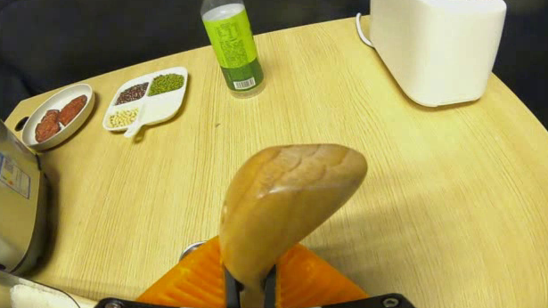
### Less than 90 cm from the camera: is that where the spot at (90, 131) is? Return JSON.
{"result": true}

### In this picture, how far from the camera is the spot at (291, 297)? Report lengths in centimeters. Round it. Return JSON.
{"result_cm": 9}

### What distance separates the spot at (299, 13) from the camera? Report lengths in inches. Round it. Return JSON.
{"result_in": 21}

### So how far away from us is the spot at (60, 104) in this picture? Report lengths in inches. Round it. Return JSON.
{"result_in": 20}

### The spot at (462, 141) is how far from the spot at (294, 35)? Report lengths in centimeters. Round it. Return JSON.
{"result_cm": 38}

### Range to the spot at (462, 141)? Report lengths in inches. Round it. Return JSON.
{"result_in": 11}

